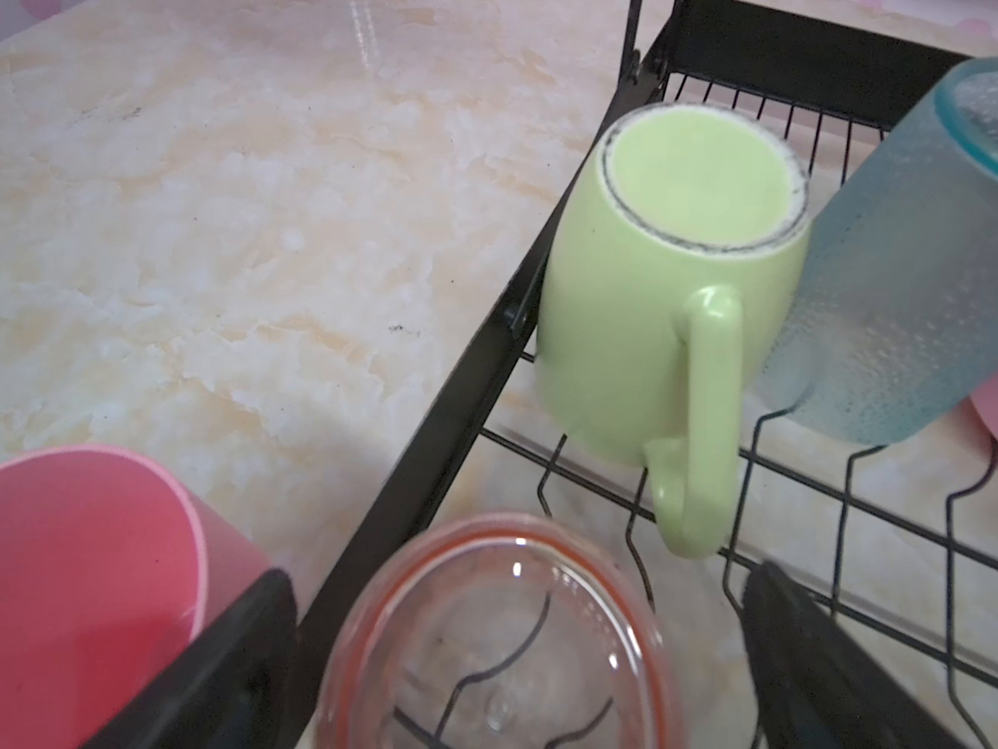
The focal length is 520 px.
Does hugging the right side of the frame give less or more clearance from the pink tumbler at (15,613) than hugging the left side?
More.
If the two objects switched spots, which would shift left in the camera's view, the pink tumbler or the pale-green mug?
The pale-green mug.
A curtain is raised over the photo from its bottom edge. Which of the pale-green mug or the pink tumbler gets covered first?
The pink tumbler.
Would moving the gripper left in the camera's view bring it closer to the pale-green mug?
No.
